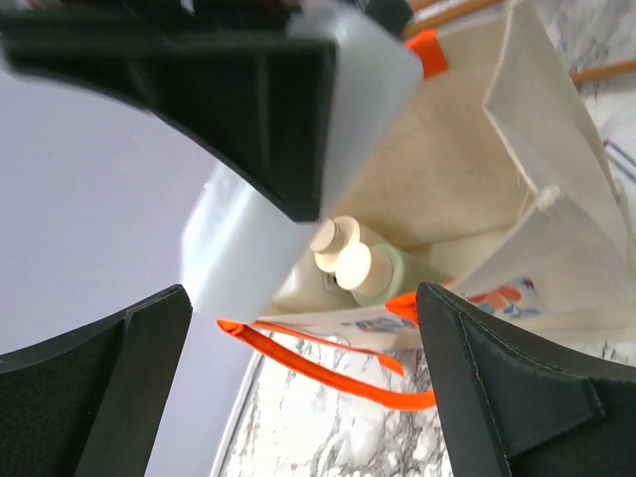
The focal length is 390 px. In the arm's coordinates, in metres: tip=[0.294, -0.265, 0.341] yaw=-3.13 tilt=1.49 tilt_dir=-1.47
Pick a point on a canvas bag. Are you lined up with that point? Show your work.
Canvas bag: at (487, 181)
Spot straight below the gripper: (578, 401)
Gap right in the picture ≈ 0.008 m, after correcting for the viewing angle (in raw pixels, the point is left of the landing spot)
Gap up in the picture ≈ 0.194 m
Picture right, in the arm's axes = (cos(yaw), sin(yaw)) = (cos(-3.13), sin(-3.13)) = (-1.000, -0.012)
Picture up, in the arm's axes = (-sin(yaw), cos(yaw)) = (0.012, -1.000)
Move = gap right · picture right + gap up · picture up = 0.008 · (-1.000, -0.012) + 0.194 · (0.012, -1.000) = (-0.006, -0.194) m
Target = tip + move = (0.294, -0.265) + (-0.006, -0.194) = (0.288, -0.459) m
Distance to move = √((-0.006)² + (-0.194)²) = 0.194 m
Lined up (within 0.02 m)? 0.194 ≥ 0.02, so no
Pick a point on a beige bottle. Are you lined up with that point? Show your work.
Beige bottle: at (339, 233)
Spot straight below the gripper: (578, 401)
Gap right in the picture ≈ -0.137 m
Gap up in the picture ≈ 0.175 m
Picture right, in the arm's axes = (cos(yaw), sin(yaw)) = (cos(-3.13), sin(-3.13)) = (-1.000, -0.012)
Picture up, in the arm's axes = (-sin(yaw), cos(yaw)) = (0.012, -1.000)
Move = gap right · picture right + gap up · picture up = -0.137 · (-1.000, -0.012) + 0.175 · (0.012, -1.000) = (0.139, -0.173) m
Target = tip + move = (0.294, -0.265) + (0.139, -0.173) = (0.433, -0.438) m
Distance to move = √(0.139² + (-0.173)²) = 0.222 m
Lined up (within 0.02 m)? 0.222 ≥ 0.02, so no
